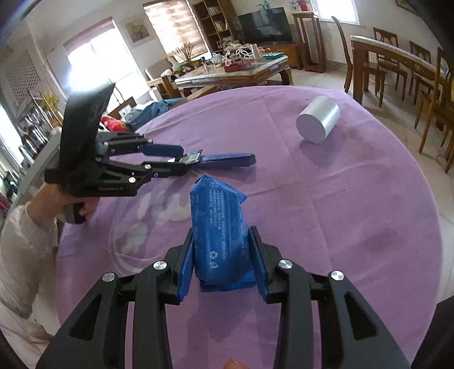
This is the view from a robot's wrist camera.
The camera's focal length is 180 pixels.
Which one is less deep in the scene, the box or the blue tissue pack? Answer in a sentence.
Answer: It looks like the blue tissue pack is nearer.
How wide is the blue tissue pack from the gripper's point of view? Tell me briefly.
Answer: Approximately 1.3 inches.
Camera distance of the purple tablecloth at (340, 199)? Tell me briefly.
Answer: Maybe 4.8 inches.
